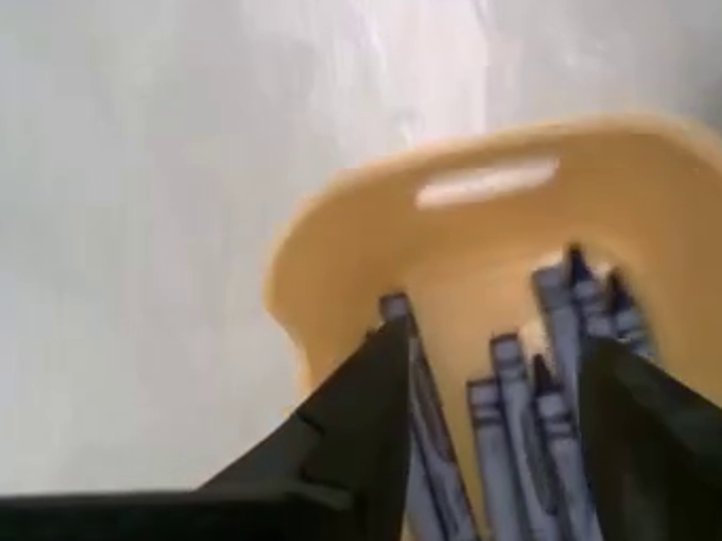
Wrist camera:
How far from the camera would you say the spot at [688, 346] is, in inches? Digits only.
6.7
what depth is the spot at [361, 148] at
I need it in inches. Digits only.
8.5
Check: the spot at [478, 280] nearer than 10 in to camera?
yes
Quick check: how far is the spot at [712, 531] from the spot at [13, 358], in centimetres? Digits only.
20.8
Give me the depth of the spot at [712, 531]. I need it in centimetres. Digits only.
6.2
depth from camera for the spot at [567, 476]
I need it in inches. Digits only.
6.9
